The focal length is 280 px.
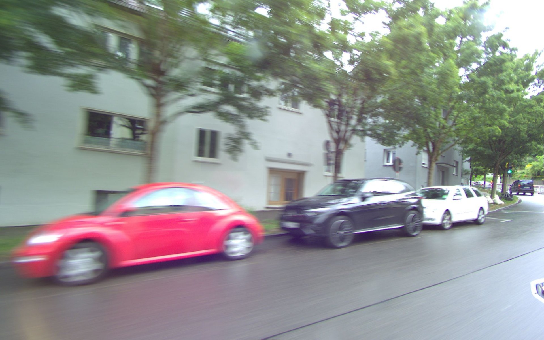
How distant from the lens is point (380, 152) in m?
21.6

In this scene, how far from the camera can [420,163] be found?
2018cm

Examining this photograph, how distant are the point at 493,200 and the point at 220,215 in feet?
73.4

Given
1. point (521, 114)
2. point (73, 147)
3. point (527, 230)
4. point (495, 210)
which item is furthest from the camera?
point (521, 114)

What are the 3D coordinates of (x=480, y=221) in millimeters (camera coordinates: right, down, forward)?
(7882, 1829, 10677)

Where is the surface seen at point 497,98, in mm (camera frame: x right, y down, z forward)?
(10727, -3384, 13394)

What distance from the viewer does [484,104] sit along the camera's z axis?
14965 millimetres

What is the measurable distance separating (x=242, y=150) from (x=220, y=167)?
1267 mm

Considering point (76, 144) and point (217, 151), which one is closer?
point (76, 144)

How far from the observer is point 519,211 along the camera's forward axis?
1480 cm

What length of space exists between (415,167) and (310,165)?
9.59 m

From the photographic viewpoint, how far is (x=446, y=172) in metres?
24.1

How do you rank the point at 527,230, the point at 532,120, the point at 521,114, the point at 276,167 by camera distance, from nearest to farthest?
the point at 527,230 → the point at 276,167 → the point at 521,114 → the point at 532,120

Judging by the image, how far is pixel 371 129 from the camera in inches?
476

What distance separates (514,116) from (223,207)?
778 inches

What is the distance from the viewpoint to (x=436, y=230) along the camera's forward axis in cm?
901

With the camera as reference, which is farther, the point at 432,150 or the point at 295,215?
the point at 432,150

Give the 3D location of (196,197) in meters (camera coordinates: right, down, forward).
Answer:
(-1.82, 0.56, 6.50)

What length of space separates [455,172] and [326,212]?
2489cm

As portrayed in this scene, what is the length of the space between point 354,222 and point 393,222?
1622 mm

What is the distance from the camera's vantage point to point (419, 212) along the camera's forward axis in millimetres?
8190

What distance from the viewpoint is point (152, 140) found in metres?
7.13

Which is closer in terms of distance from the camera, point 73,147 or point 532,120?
point 73,147
